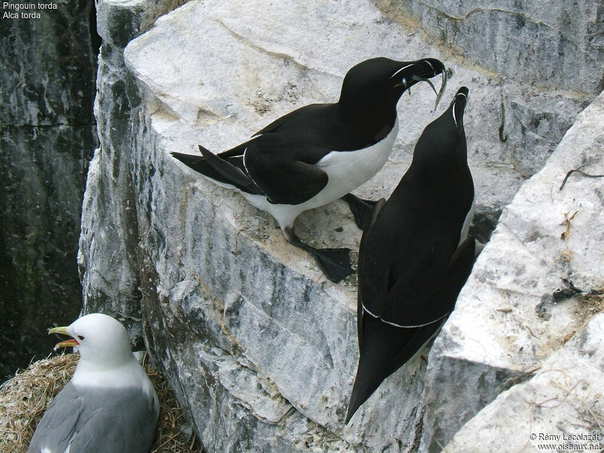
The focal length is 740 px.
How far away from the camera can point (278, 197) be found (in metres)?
3.00

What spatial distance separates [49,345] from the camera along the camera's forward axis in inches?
289

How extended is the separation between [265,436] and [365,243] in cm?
100

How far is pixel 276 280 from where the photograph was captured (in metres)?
3.12

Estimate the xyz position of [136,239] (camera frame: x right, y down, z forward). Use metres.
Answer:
(-0.93, 0.07, 4.15)

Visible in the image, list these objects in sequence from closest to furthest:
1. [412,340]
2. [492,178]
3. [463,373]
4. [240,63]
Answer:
[463,373], [412,340], [492,178], [240,63]

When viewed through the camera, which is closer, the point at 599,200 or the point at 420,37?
the point at 599,200

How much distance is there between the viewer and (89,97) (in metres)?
6.45

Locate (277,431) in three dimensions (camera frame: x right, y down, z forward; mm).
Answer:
(-102, 856, 3094)

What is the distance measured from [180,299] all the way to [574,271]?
201cm

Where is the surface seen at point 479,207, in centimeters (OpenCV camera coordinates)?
(74, -8, 308)

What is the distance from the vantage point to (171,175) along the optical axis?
3480 mm

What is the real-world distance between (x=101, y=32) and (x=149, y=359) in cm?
192

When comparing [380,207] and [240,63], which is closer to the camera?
[380,207]

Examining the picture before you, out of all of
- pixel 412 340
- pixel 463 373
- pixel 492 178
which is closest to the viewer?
pixel 463 373

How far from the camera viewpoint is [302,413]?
3.04m

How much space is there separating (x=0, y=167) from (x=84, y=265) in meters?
2.29

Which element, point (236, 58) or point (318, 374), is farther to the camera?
point (236, 58)

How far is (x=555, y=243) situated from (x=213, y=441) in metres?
2.01

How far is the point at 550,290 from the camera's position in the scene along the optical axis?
2.15 metres

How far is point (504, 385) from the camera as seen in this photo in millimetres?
2004

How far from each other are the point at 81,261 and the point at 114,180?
3.40ft

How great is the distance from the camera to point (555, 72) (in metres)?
3.18
